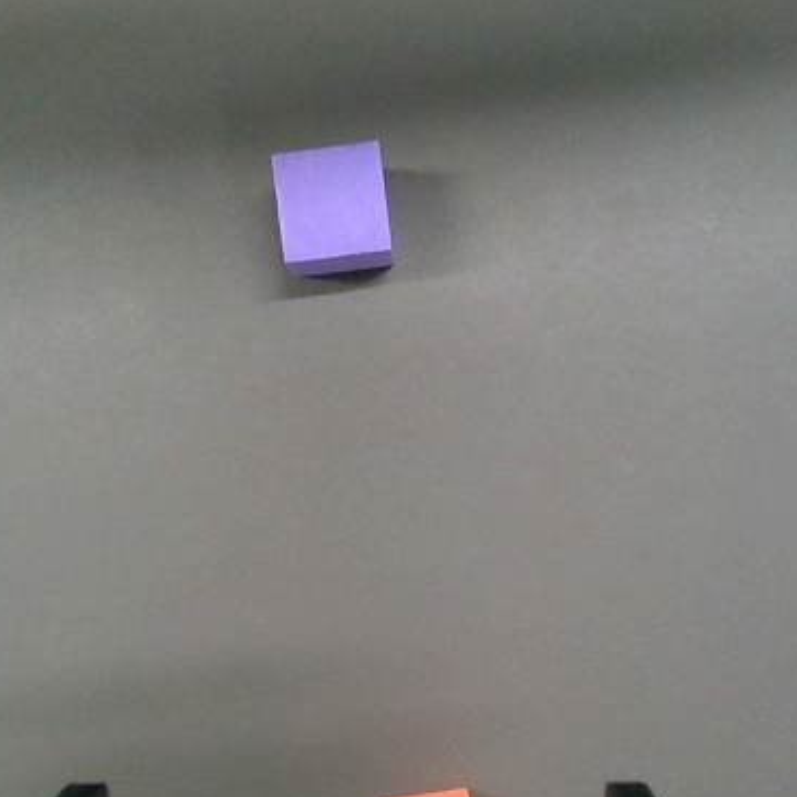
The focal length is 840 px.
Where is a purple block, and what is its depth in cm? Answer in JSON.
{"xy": [331, 187], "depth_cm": 46.9}
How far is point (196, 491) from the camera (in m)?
0.551
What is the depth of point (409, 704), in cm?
56.9
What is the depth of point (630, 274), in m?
0.527
